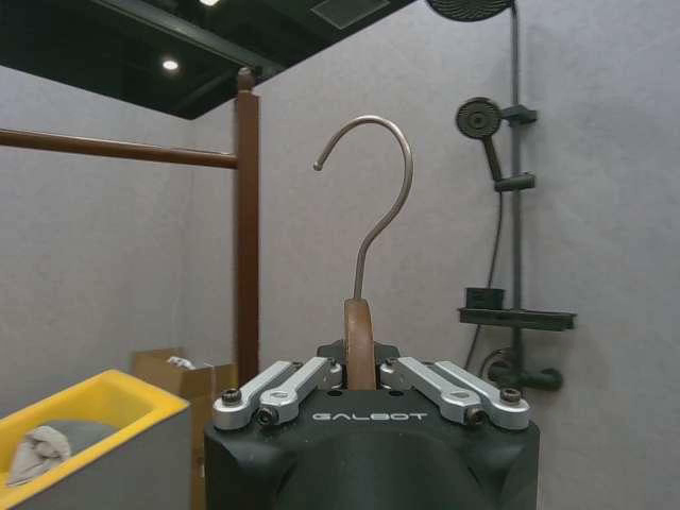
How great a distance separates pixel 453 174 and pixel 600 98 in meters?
0.421

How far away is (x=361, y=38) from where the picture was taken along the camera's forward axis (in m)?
1.548

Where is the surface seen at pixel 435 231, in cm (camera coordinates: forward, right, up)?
(133.8, 31.5, 8.9)

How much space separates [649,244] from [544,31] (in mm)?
636

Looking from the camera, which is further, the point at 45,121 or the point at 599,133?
the point at 45,121

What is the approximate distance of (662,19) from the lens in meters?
0.968

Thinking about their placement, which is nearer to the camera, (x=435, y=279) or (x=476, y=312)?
(x=476, y=312)

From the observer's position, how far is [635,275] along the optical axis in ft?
3.226

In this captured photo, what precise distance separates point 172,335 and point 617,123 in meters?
2.118

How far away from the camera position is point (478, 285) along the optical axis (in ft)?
4.054

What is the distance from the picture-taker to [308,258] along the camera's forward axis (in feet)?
5.638

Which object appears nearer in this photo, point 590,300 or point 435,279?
point 590,300

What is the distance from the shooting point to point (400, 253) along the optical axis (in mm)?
1423

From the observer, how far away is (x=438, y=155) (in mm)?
1340

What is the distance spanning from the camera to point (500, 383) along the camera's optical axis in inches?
43.07

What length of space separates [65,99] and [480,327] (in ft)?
7.055

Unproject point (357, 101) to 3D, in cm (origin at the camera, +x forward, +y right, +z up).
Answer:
(157.8, 7.9, 59.7)
